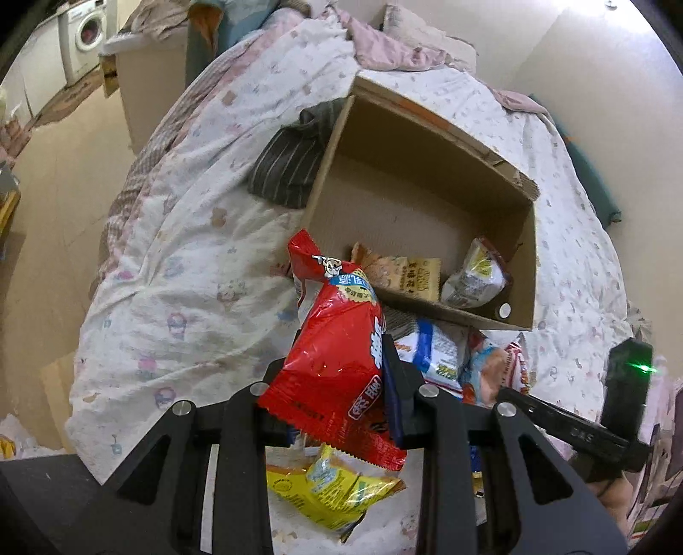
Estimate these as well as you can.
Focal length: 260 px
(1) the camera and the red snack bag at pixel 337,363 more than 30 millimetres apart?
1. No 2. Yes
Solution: 2. Yes
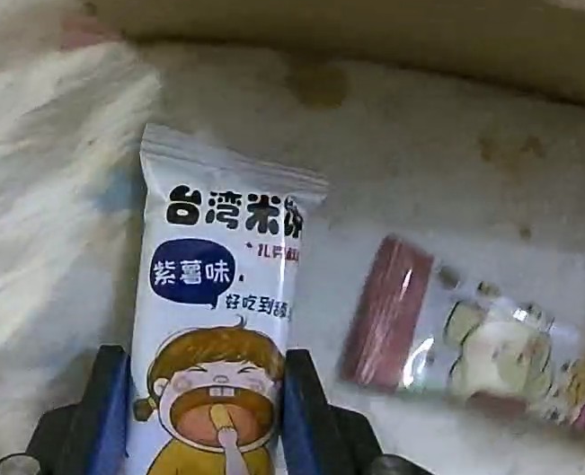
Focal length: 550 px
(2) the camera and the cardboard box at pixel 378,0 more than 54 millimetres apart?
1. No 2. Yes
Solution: 2. Yes
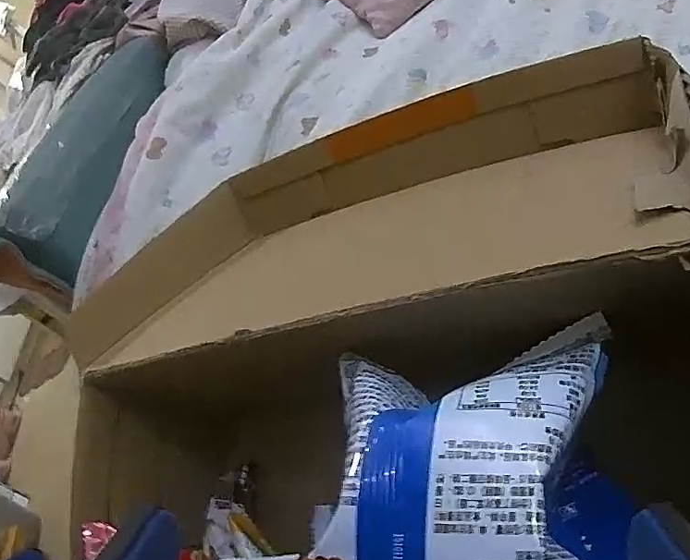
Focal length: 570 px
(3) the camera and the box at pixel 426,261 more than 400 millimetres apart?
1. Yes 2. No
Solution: 2. No
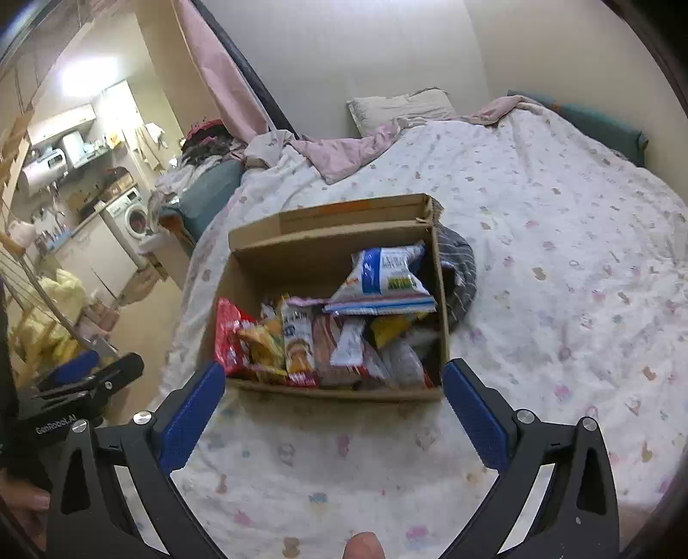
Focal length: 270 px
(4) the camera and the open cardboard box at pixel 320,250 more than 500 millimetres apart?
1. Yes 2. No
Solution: 2. No
